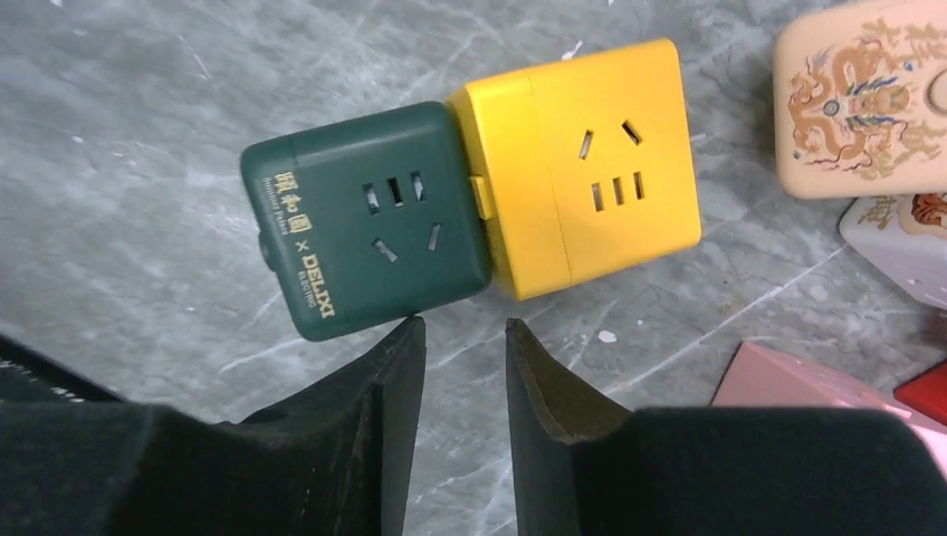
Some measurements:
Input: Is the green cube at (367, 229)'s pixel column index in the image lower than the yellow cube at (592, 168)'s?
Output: yes
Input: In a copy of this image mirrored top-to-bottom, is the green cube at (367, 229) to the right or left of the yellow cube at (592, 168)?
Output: left
